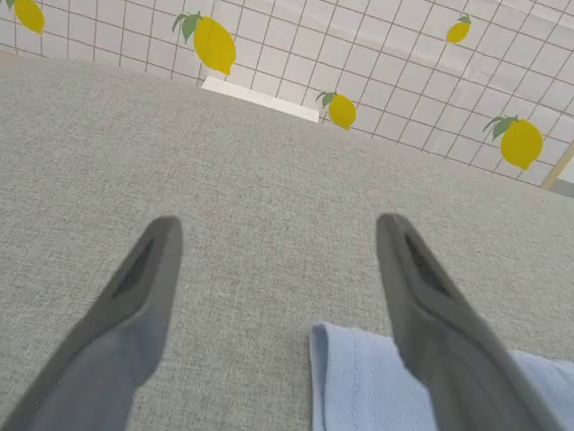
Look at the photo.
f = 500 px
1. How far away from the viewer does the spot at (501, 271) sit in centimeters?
The spot at (501, 271) sits about 30.1 cm away.
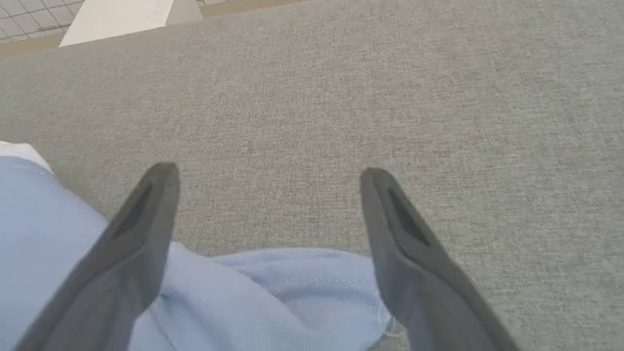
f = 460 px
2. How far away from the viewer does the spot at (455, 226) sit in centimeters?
The spot at (455, 226) sits about 19.9 cm away.
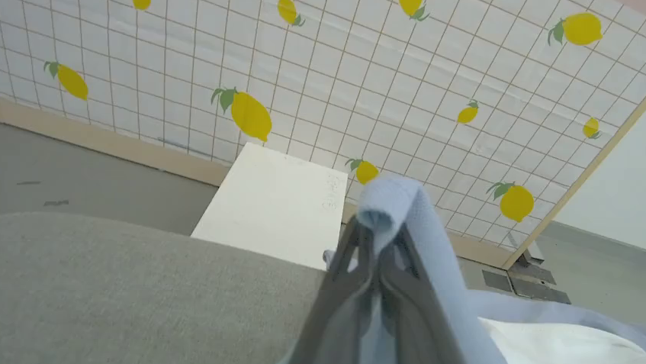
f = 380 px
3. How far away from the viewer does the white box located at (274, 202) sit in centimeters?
The white box located at (274, 202) sits about 63.7 cm away.
